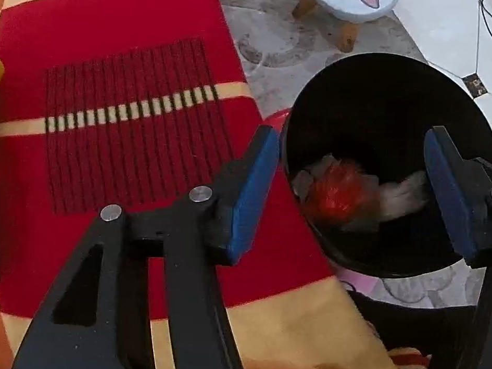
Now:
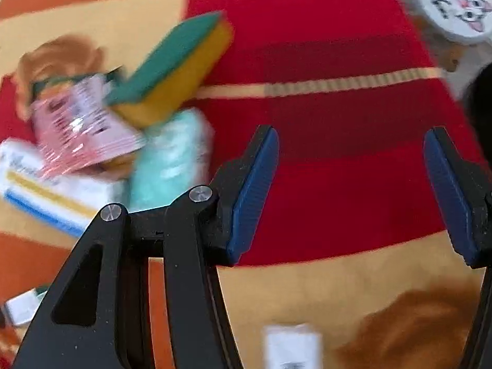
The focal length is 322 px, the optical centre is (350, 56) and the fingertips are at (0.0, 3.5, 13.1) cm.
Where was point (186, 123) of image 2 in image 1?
out of view
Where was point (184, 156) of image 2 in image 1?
out of view
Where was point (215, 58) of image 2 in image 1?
out of view
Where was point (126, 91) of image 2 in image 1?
out of view
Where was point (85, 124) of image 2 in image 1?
out of view
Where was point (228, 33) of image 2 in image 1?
out of view
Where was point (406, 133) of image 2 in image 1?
[188, 171]
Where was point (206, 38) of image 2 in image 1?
out of view
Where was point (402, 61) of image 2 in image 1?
[196, 76]
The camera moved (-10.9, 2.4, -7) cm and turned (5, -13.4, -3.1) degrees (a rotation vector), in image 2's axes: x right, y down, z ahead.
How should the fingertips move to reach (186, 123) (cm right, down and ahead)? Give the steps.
Match in image 1: out of view, so can't triangulate
Estimated depth ≈ 18.1 cm
Right of the camera ≈ -10.3 cm
Down from the camera ≈ 4.2 cm
Offset = (right, down, depth) - fingertips = (-10.3, 4.2, 18.1) - (0.0, 3.5, 13.1) = (-10.3, 0.7, 5.0) cm
Is that point where the fingertips would close? no
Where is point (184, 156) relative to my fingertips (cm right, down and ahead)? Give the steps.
Match in image 1: out of view, so can't triangulate
Estimated depth ≈ 16.9 cm
Right of the camera ≈ -10.1 cm
Down from the camera ≈ 6.0 cm
Offset = (right, down, depth) - fingertips = (-10.1, 6.0, 16.9) - (0.0, 3.5, 13.1) = (-10.1, 2.5, 3.8) cm
Is that point where the fingertips would close? no
